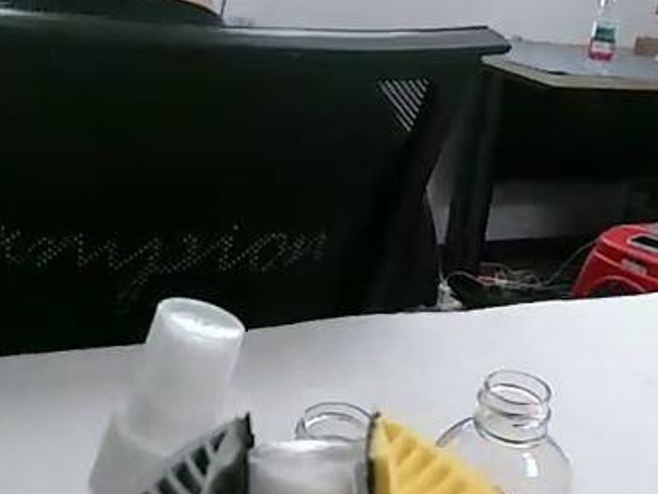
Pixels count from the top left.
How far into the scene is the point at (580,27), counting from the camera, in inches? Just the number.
89.2
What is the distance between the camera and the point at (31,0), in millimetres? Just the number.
504
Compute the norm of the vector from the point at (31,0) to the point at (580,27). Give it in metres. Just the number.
2.022
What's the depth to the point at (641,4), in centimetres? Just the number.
228.7
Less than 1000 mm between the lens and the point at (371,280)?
Yes
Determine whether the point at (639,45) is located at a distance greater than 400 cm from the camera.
No
